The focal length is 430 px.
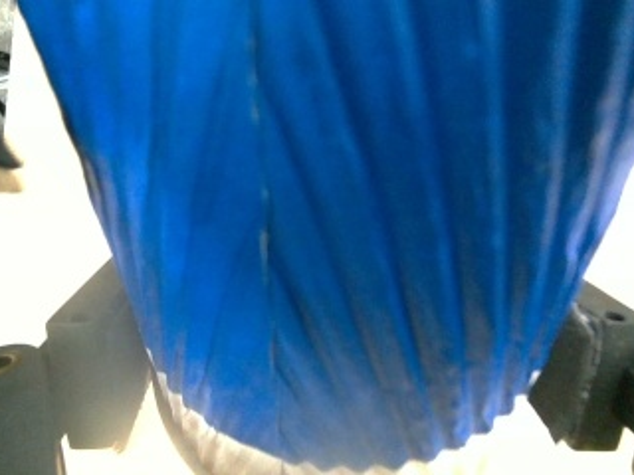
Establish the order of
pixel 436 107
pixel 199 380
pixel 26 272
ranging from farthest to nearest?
pixel 26 272, pixel 199 380, pixel 436 107

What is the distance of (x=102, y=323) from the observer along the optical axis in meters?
0.066

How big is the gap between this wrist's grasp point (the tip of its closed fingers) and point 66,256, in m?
0.155

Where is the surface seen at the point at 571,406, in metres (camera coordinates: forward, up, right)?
(0.079, -0.030, 0.045)

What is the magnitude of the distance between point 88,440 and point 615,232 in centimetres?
22.2

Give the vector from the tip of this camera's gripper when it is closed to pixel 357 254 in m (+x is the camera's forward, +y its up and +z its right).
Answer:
(-0.066, 0.005, 0.005)

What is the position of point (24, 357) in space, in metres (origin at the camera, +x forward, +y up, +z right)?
(0.061, -0.018, -0.044)

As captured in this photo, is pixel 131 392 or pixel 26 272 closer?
pixel 131 392

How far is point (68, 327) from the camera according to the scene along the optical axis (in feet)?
0.209

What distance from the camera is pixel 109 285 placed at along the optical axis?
0.074 m

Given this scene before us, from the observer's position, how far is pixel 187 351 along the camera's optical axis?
0.057m

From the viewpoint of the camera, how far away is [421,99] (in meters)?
0.039

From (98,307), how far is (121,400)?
0.71 inches

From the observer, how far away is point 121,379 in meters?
0.072

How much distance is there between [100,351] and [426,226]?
0.176 feet

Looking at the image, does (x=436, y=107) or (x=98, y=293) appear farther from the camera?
(x=98, y=293)

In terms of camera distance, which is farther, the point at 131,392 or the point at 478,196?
the point at 131,392

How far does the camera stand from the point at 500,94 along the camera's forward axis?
0.128ft

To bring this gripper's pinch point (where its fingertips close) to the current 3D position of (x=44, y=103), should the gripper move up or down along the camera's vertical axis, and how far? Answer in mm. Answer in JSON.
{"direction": "up", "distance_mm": 89}

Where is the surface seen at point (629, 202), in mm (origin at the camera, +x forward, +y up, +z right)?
(211, 16, 145)

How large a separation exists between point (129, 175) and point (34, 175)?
0.230m

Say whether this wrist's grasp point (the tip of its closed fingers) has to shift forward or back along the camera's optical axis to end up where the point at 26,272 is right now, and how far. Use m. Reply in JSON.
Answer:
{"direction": "forward", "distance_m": 0.092}

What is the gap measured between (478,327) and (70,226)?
0.215 m

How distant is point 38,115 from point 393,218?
0.276m

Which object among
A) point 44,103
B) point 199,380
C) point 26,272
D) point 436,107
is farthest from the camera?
point 44,103

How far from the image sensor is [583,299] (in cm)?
7.8

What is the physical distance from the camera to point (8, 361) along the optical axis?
6.1cm
